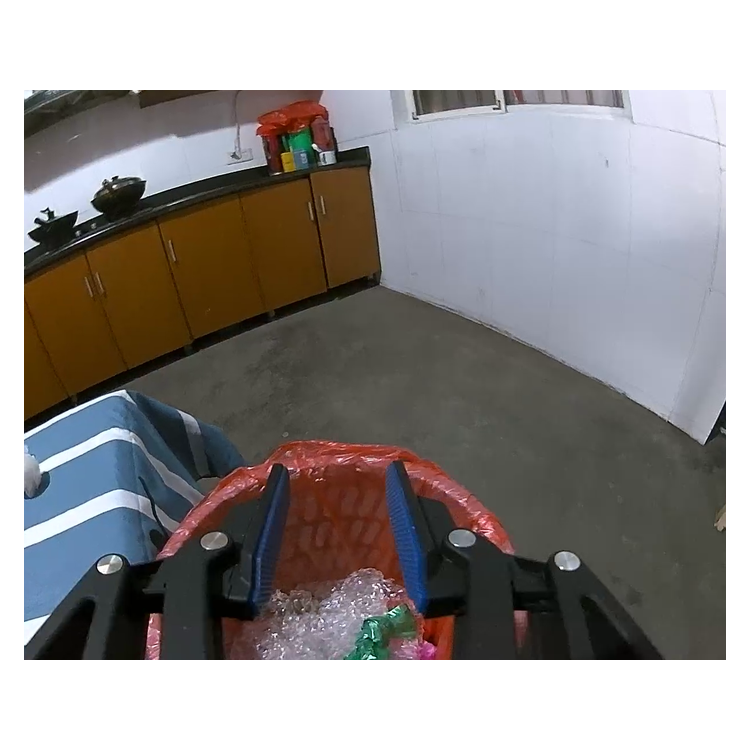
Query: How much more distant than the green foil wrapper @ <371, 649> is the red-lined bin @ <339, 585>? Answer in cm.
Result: 8 cm.
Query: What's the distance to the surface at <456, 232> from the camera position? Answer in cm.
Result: 151 cm.
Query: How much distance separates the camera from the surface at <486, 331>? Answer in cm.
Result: 156 cm.
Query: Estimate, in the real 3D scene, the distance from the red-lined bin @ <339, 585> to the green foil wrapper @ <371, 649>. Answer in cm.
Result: 10 cm.
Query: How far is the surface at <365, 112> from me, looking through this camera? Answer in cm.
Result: 157 cm.
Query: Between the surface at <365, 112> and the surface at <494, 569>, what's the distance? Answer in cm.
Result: 212 cm.
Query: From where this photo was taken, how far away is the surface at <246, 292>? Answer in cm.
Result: 169 cm.
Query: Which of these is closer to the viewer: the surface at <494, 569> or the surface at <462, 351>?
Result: The surface at <494, 569>.
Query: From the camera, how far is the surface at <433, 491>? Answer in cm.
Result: 29 cm.
